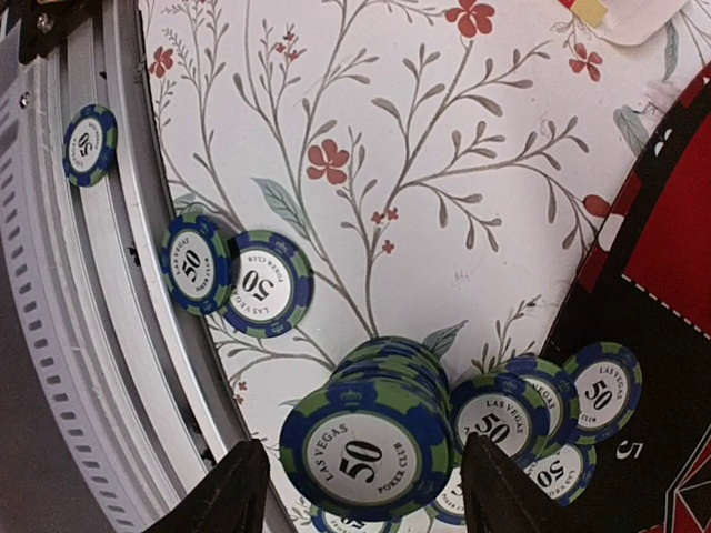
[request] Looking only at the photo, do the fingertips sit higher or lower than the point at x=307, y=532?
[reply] higher
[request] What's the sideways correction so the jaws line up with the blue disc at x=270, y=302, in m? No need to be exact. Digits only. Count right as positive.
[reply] -0.03
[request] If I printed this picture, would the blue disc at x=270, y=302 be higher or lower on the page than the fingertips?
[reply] higher
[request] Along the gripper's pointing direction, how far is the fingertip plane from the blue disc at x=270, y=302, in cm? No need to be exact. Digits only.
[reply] 5
